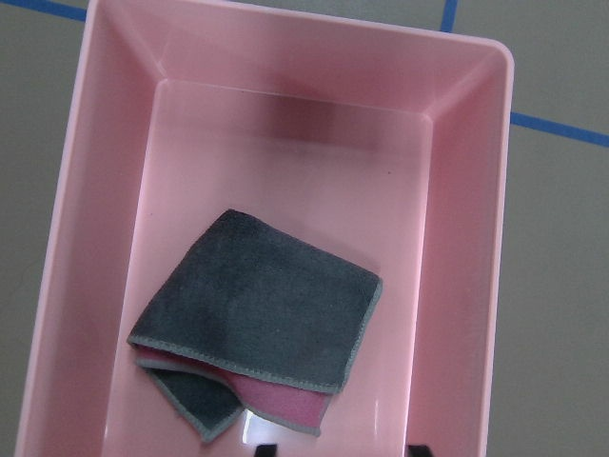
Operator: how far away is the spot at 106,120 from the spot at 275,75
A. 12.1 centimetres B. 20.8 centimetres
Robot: A
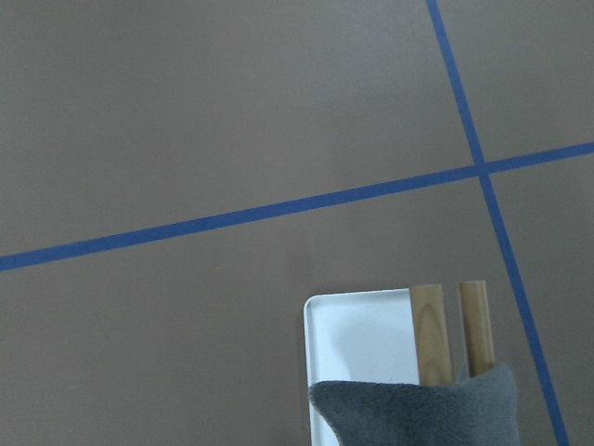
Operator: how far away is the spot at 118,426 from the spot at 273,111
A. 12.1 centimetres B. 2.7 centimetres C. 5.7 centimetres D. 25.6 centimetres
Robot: D
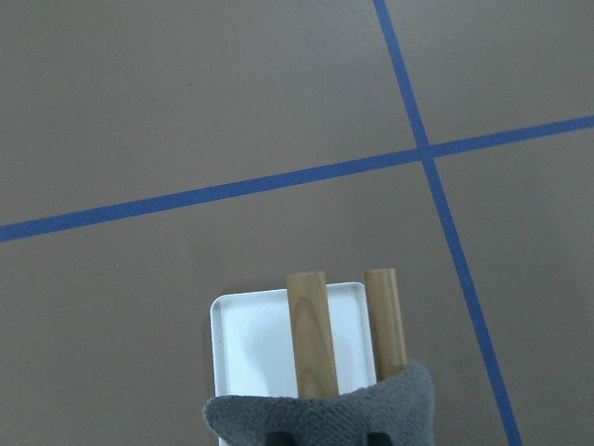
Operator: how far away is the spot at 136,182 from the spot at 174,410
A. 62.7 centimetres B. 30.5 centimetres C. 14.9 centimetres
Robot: C
